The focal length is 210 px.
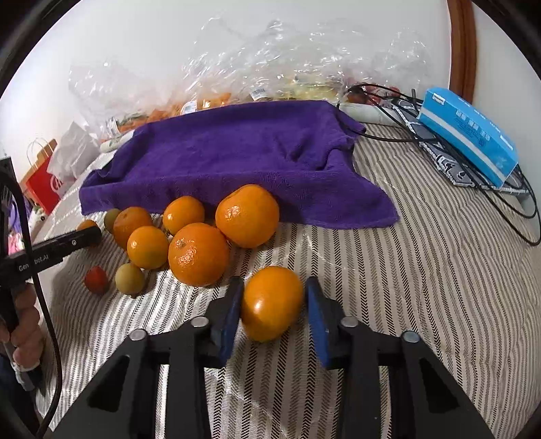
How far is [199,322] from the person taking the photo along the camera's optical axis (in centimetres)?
7.3

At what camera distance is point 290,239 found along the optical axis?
0.154m

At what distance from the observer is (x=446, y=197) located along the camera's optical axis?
0.527 ft

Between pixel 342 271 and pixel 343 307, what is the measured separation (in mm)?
25

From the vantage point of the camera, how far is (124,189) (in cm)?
18.3

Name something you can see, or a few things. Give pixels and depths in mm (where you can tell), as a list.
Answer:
- purple towel (236,158): 236 mm
- blue tissue box (467,134)
- orange (272,302): 94 mm
- small red fruit (95,279)
- red paper bag (41,184)

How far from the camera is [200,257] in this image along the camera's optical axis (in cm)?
11.8

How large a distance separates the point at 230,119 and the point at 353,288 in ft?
1.003

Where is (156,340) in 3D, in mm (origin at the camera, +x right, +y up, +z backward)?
(-46, -47, -64)

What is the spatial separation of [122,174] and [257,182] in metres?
0.253

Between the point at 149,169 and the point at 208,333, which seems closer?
the point at 208,333

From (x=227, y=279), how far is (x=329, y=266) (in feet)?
0.225

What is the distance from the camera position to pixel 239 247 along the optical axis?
15.4cm

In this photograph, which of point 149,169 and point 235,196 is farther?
point 149,169

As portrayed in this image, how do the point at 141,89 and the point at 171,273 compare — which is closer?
the point at 171,273

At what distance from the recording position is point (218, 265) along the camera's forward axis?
0.123 meters

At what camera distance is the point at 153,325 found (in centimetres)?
11.5

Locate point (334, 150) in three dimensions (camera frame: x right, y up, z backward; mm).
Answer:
(52, 57, -161)
